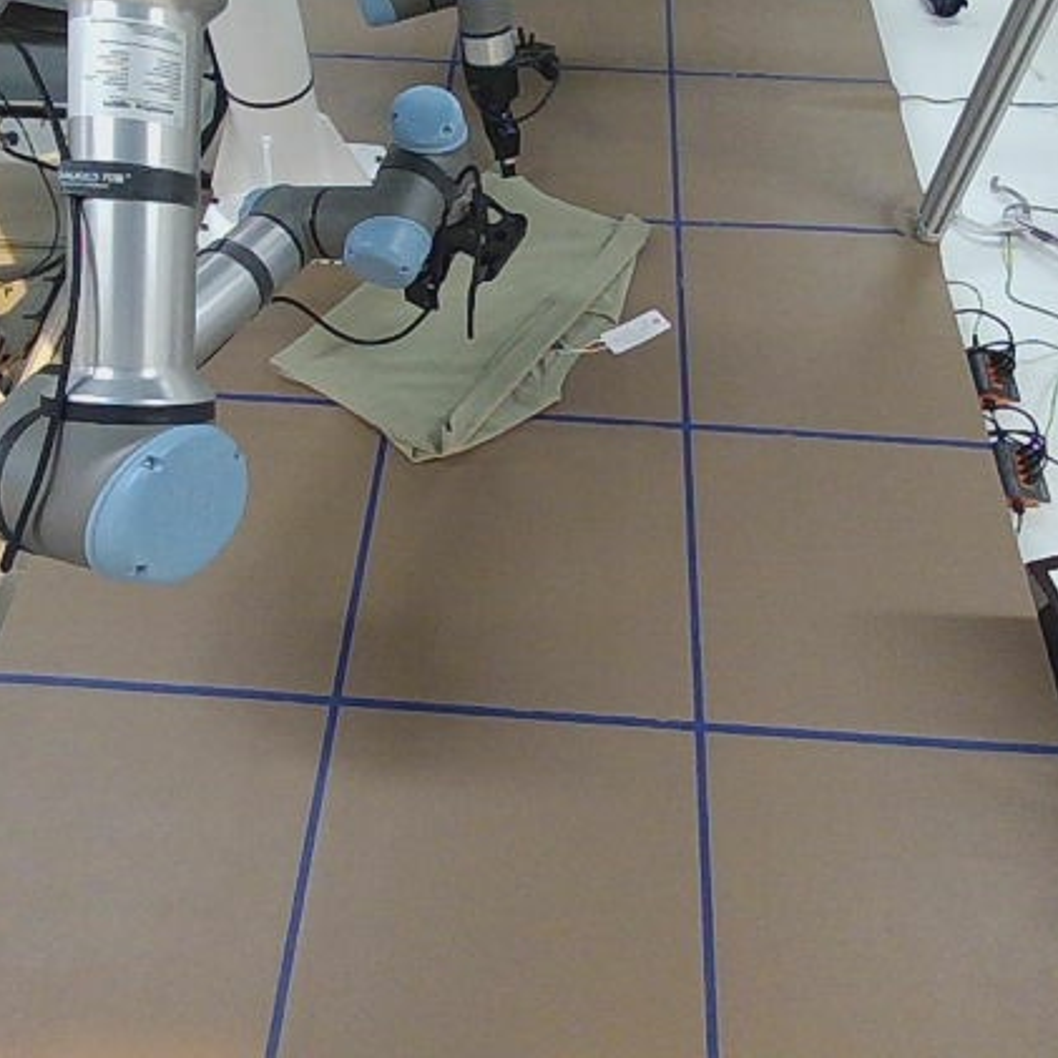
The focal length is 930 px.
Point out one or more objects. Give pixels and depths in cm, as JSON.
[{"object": "white paper hang tag", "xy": [637, 330], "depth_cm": 133.0}]
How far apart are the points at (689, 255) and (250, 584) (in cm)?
80.4
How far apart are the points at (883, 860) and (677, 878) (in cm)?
20.7
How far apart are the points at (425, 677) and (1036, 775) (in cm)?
65.5
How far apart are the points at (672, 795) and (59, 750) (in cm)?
65.0
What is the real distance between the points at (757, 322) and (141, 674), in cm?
93.3
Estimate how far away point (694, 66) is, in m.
1.70
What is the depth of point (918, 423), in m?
1.24
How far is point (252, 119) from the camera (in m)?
1.30
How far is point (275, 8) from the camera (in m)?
1.18
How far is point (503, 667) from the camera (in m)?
1.04
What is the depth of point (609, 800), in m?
0.96
